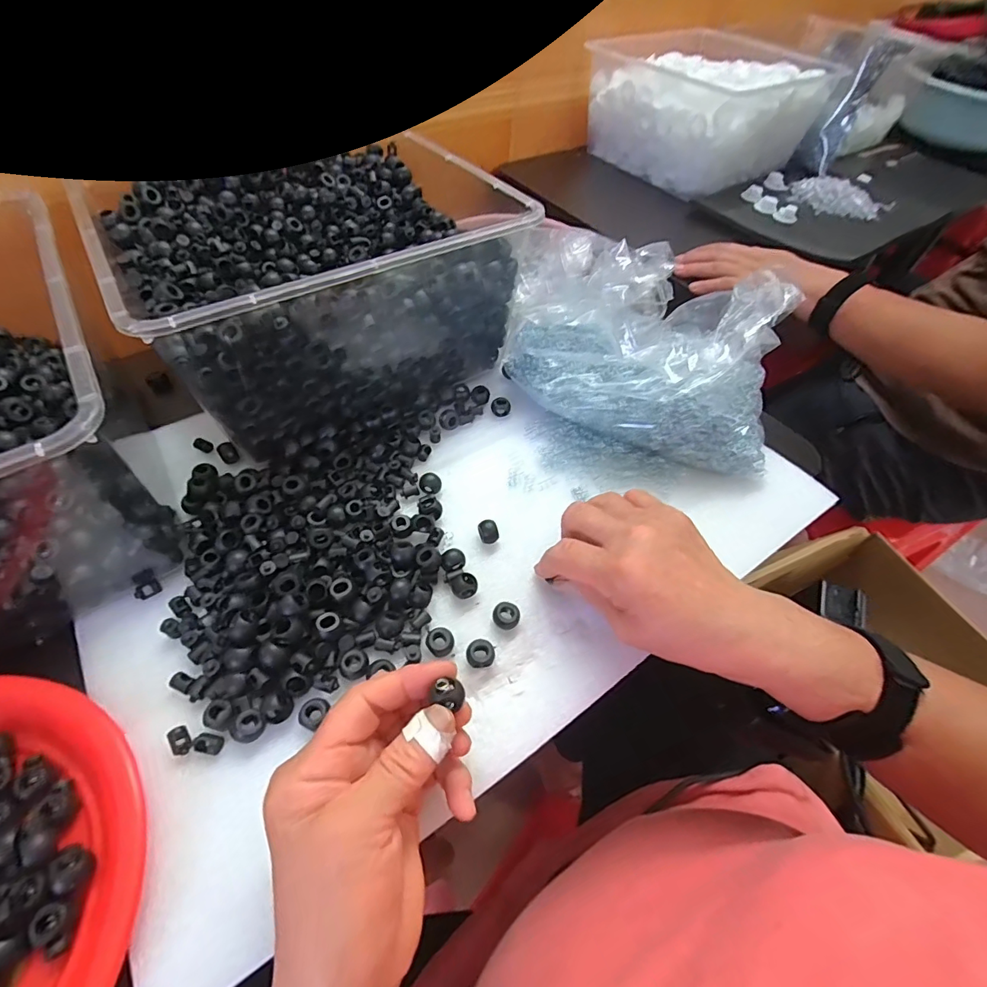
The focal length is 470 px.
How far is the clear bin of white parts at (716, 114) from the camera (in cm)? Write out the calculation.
Edges: (590, 72), (846, 72)
Actual span ~ 41.1 cm
Span in the image = 846 - 590 = 256 px
Distance from the camera = focal length * actual span / span in the image = 470 * 41.1 / 256 = 75.5 cm
